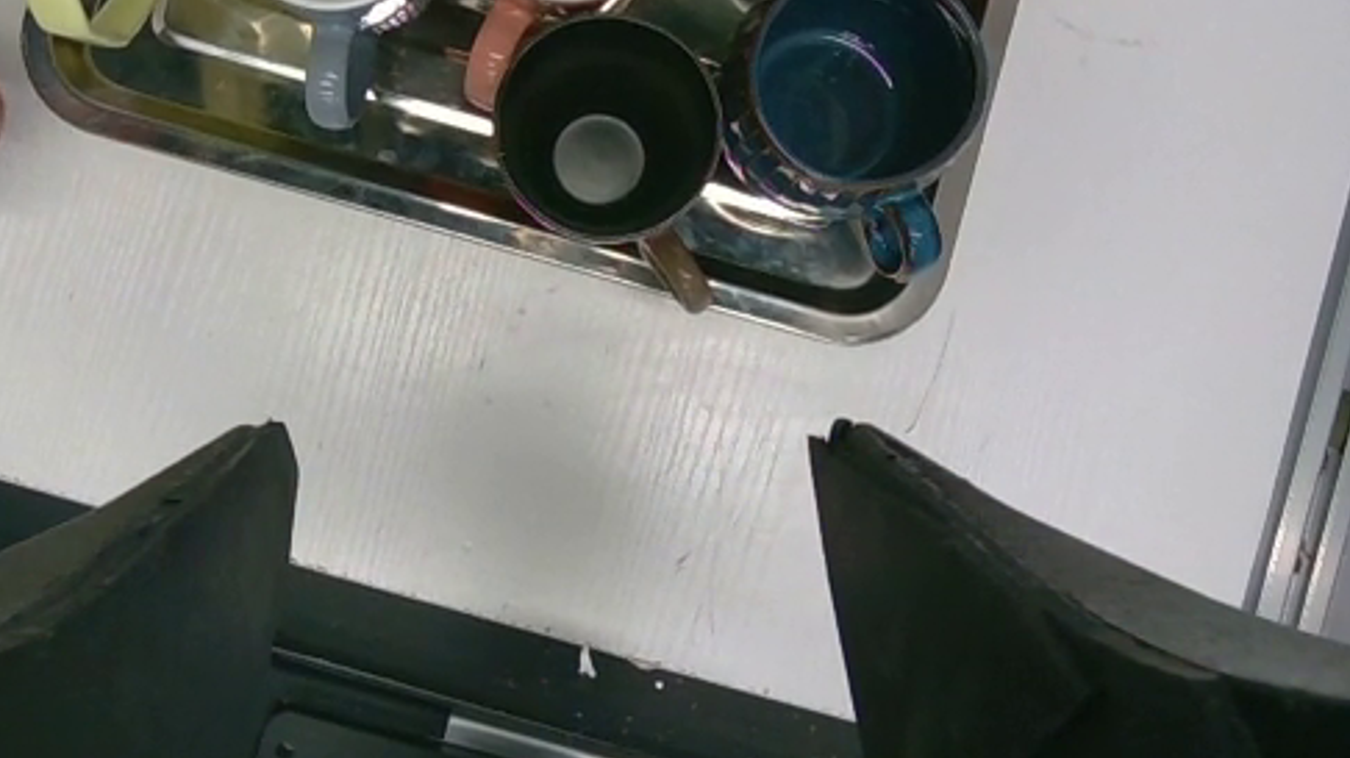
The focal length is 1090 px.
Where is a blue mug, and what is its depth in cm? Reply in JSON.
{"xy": [854, 76], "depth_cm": 39.6}
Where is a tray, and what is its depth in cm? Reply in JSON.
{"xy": [206, 90], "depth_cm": 39.6}
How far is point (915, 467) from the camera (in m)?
0.118
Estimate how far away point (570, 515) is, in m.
0.396
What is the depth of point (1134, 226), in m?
0.405
